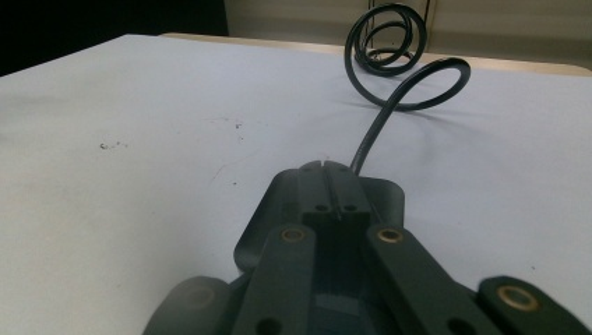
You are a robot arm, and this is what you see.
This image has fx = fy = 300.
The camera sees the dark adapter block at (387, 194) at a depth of 10.7cm.
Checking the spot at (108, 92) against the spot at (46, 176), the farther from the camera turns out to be the spot at (108, 92).
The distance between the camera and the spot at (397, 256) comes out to 6.4cm.
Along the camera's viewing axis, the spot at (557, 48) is 113.4cm out.
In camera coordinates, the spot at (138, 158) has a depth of 26.8cm.
